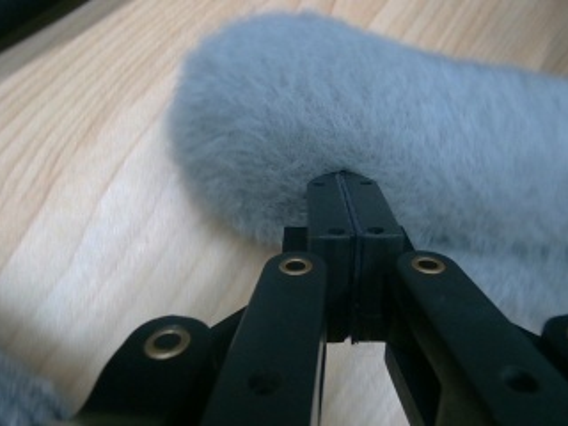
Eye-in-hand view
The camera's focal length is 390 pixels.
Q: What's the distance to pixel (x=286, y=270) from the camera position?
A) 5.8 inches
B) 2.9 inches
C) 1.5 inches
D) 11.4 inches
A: B
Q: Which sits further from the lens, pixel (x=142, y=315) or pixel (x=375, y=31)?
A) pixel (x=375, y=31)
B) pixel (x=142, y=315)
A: A
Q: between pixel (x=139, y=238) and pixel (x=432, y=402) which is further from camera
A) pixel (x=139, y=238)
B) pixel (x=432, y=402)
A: A
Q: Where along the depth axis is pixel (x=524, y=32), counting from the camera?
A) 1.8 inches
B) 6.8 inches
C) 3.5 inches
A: B
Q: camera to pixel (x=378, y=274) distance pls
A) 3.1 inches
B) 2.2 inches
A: A
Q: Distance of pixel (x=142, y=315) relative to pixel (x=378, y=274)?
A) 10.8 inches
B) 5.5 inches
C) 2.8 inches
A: C
